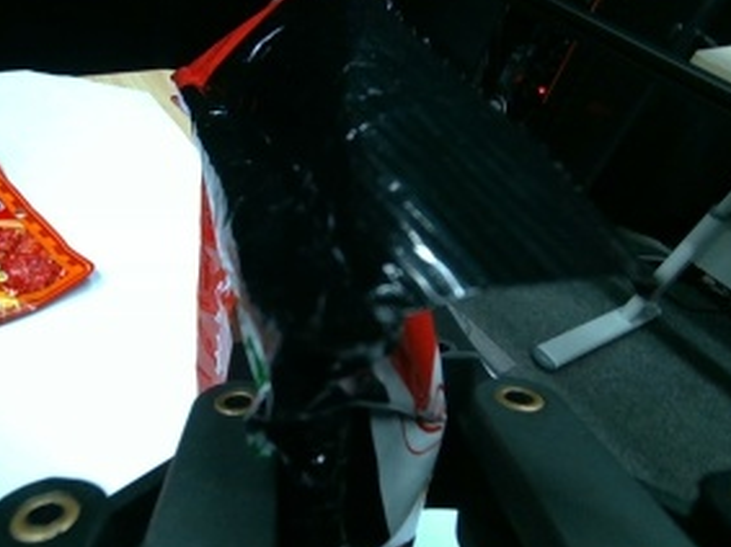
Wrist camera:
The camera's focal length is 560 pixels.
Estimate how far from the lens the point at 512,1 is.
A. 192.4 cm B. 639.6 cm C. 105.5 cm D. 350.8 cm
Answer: C.
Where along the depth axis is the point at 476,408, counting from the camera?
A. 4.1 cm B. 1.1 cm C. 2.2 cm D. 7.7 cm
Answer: D.
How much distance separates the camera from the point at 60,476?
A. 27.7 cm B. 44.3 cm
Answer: A.
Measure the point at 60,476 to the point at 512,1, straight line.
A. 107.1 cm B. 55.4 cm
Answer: A.
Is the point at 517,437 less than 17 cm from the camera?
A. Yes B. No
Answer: A.
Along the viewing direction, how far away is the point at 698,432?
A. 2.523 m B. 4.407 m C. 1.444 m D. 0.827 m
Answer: C.
